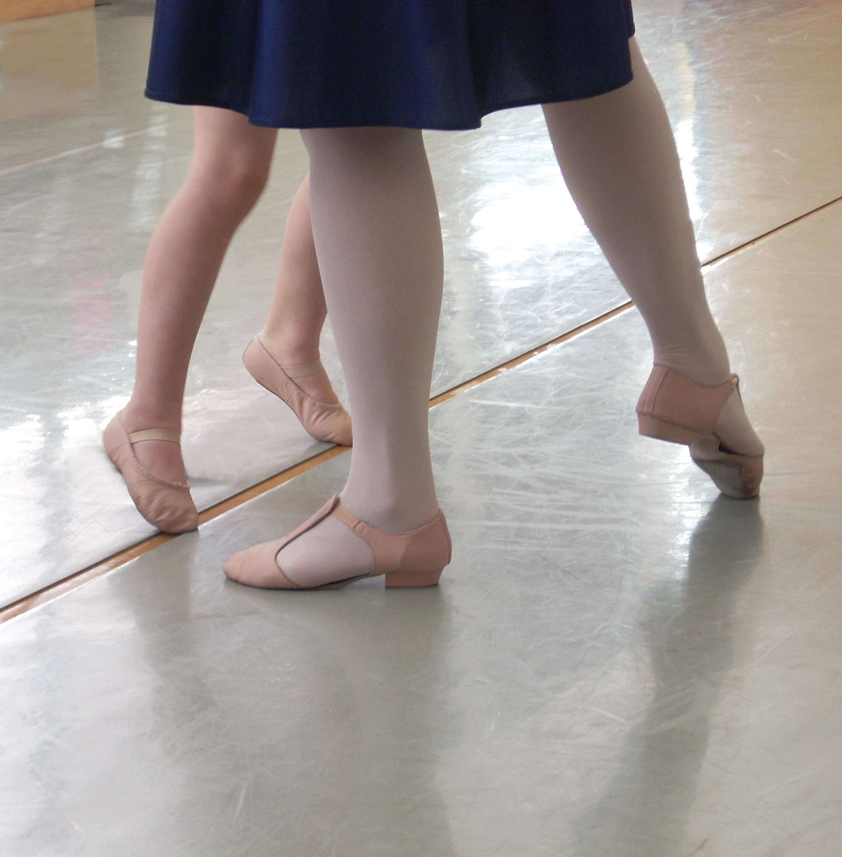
From the camera's point of view, is the tan jazz shoe at (385, 552) or pixel (87, 485) farther away? Format: JSON
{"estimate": "pixel (87, 485)"}
What's the depth to pixel (252, 652) in m? Format: JSON
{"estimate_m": 1.67}
Find the distance between pixel (682, 268) and the camera. Report lengths in m. Format: JSON
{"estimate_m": 1.81}
How far off is pixel (417, 410) from whoever took this picture in m? Format: JSON
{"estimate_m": 1.69}
Give the 3D distance separating the tan jazz shoe at (385, 552) and pixel (87, 485). Report lengths in m. Format: JSON
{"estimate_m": 0.45}
